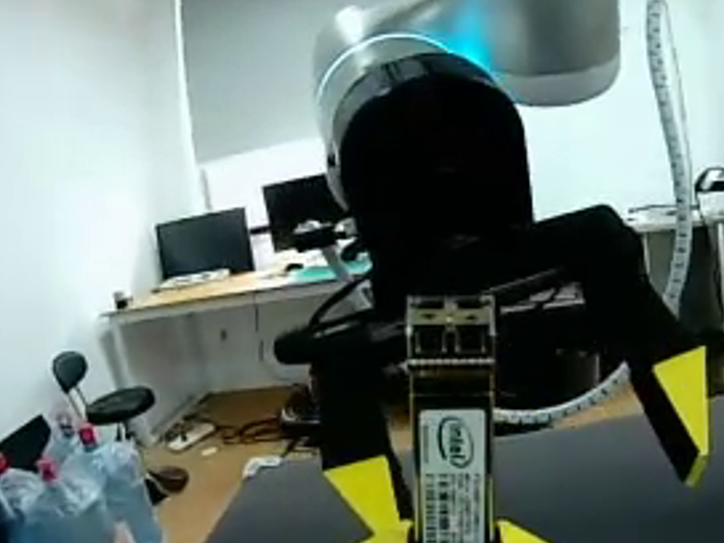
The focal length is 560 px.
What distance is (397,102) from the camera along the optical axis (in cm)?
18.2

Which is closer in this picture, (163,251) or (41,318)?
(41,318)

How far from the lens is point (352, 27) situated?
0.353 m

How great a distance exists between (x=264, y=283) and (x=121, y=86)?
153.2 cm

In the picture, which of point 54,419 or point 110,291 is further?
point 110,291

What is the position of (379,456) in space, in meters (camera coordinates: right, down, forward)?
(0.004, 0.056, 0.164)

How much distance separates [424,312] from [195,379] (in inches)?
135.00

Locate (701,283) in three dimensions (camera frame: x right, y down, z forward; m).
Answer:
(1.650, 0.036, 2.385)

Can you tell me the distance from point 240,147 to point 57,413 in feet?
5.673

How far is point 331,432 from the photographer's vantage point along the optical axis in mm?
175

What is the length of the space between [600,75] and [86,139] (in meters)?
2.863

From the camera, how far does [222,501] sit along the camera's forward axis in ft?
6.710

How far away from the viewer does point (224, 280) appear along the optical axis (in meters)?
2.878

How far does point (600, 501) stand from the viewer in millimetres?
414

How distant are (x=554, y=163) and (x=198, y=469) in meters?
2.275

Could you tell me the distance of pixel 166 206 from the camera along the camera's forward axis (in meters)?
3.240

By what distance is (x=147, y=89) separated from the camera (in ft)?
10.353

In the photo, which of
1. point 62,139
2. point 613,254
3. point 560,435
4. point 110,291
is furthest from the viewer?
point 110,291

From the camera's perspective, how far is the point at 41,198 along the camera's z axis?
7.458 feet

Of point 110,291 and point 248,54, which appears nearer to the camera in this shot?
point 110,291

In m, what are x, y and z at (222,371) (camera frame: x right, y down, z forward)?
(-0.853, 0.584, 3.276)

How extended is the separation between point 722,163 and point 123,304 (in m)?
3.157

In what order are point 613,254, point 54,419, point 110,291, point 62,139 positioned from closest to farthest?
point 613,254, point 54,419, point 62,139, point 110,291
